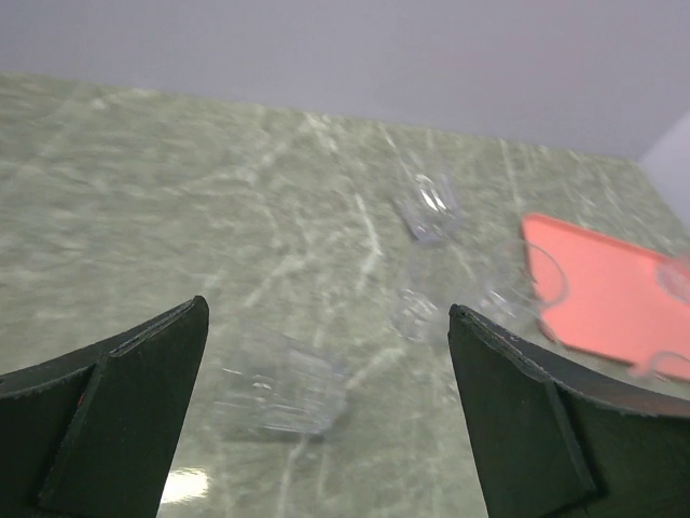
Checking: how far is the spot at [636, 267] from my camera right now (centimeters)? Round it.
64 centimeters
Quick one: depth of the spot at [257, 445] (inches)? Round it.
14 inches
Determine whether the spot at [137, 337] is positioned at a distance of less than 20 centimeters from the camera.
Yes
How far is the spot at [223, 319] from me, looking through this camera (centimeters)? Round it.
41 centimeters
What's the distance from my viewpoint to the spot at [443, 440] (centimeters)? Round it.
40 centimeters
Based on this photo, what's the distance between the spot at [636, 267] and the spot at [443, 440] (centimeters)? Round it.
46 centimeters
